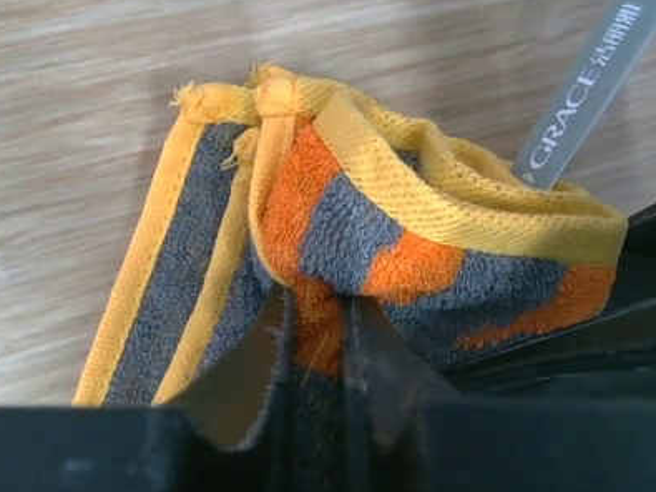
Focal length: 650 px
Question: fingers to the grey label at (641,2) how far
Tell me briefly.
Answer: The grey label lies roughly 92 mm from the fingertips.

